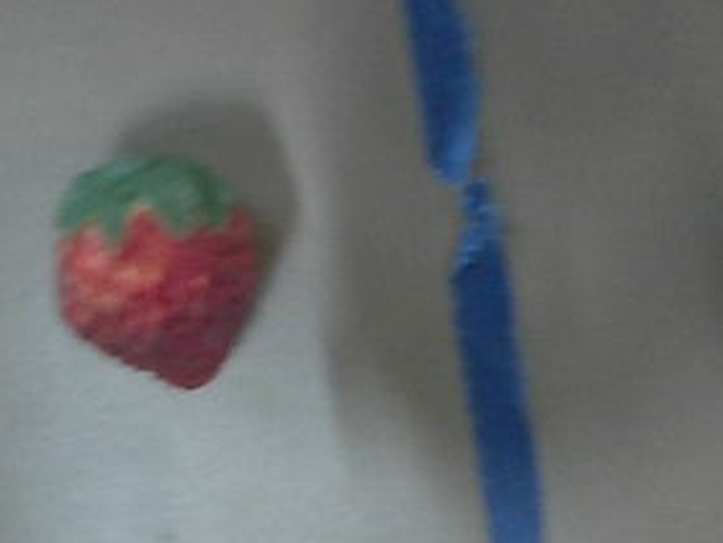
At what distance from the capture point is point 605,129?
18.7cm

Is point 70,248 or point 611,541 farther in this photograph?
point 611,541

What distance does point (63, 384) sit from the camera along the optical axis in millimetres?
203

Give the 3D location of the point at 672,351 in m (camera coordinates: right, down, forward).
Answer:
(0.048, 0.012, 0.194)

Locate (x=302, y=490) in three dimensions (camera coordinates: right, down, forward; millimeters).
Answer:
(-10, 37, 203)

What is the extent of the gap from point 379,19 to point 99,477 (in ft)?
0.30

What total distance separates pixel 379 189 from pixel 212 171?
0.03 m

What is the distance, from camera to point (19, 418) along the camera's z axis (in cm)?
20.5

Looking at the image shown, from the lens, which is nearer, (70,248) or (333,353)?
(70,248)

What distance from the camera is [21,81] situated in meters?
0.19

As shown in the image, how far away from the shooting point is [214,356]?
0.598 ft

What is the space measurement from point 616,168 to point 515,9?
29mm

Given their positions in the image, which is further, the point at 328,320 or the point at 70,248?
the point at 328,320

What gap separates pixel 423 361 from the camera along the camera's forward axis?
197 mm

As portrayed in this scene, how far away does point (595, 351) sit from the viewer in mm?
195

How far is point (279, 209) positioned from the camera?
19.4 centimetres

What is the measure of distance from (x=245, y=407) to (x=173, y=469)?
0.02m

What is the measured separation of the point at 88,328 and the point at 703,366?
0.313 ft

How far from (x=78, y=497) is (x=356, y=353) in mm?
56

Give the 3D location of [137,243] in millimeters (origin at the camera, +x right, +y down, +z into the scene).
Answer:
(-32, -4, 168)

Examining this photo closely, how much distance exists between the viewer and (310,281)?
7.72 inches
